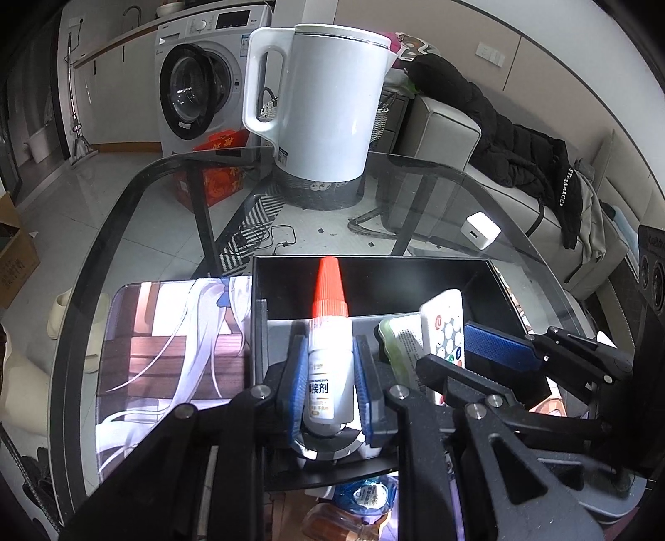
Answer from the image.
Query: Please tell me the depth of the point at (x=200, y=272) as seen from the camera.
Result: The camera is 22.0 cm from the point at (x=200, y=272).
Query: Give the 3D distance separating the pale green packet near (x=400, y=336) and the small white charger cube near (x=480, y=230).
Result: I'd say 22.9 cm.
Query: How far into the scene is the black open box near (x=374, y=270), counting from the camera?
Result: 16.2 cm or so.
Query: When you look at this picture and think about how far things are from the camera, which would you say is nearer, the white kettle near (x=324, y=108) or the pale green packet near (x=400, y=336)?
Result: It looks like the pale green packet is nearer.
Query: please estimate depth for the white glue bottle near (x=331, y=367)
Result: Looks like 10.7 cm.
